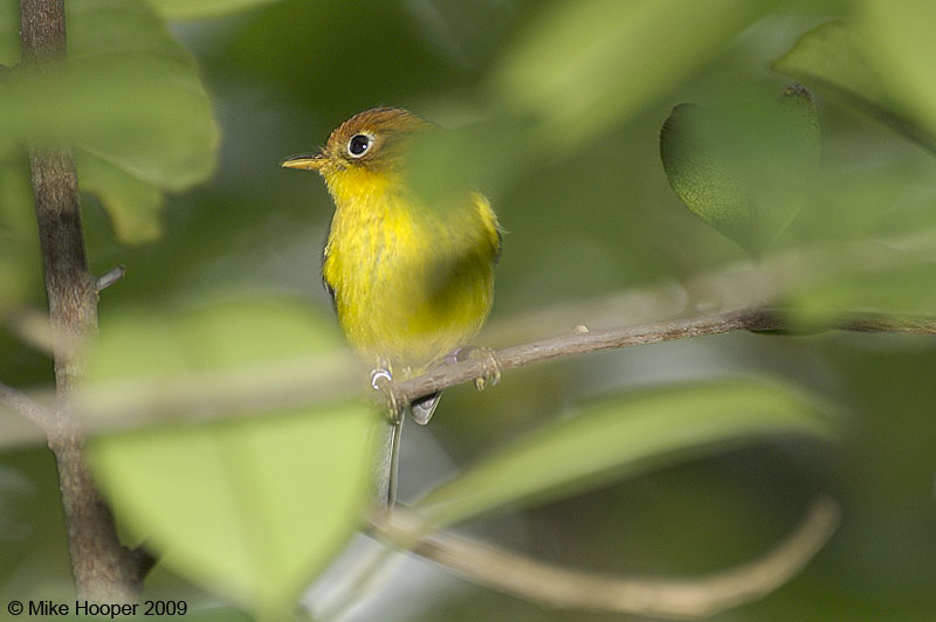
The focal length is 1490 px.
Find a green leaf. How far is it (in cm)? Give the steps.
Position in the image: (624, 443)
Edges: (417, 506), (810, 398)
Size in pixels = √((810 − 417)² + (506 − 398)²) = 408 px
Real size ≈ 8.5 cm
Distance = focal length × real size / size in pixels = 1490 × 8.5 / 408 = 31.0 cm
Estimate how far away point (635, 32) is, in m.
0.22
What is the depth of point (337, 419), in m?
0.23
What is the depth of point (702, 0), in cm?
22.2
